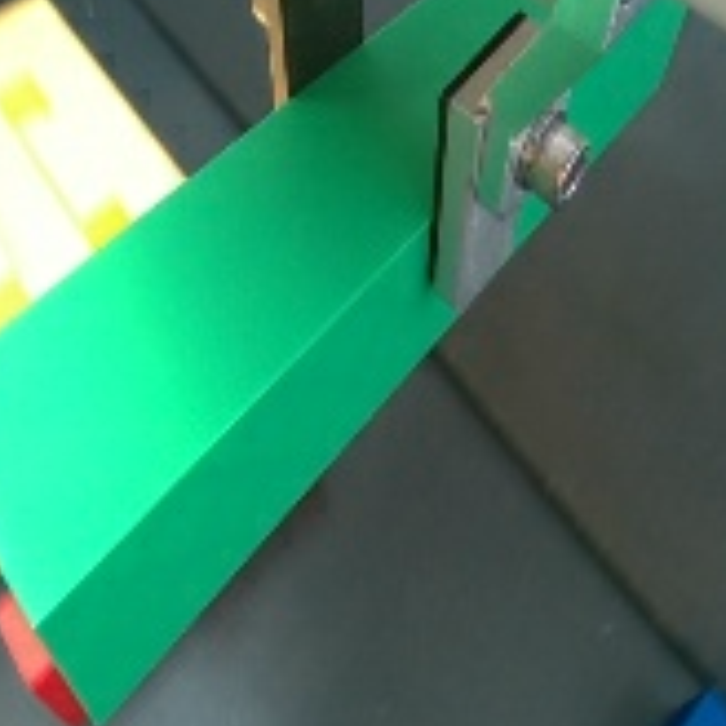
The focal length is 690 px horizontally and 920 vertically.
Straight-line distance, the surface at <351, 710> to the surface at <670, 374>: 20.4 cm.
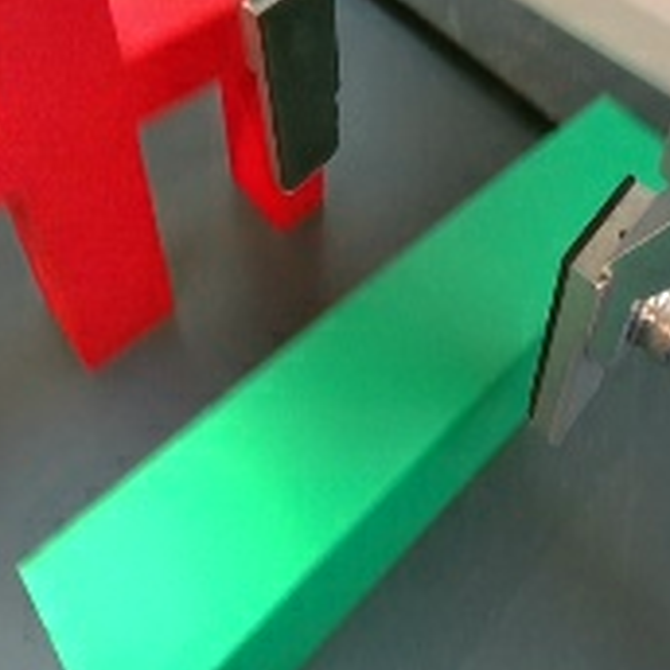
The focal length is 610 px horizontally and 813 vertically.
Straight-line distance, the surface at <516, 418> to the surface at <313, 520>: 7.6 cm.
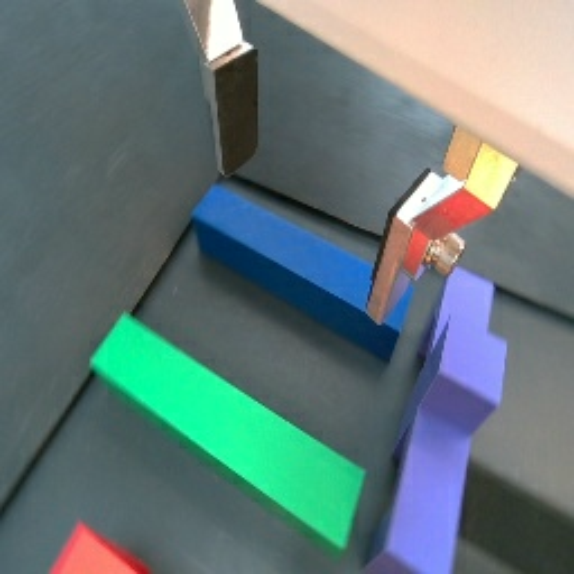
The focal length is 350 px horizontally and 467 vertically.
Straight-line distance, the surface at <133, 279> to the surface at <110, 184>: 6.5 cm.
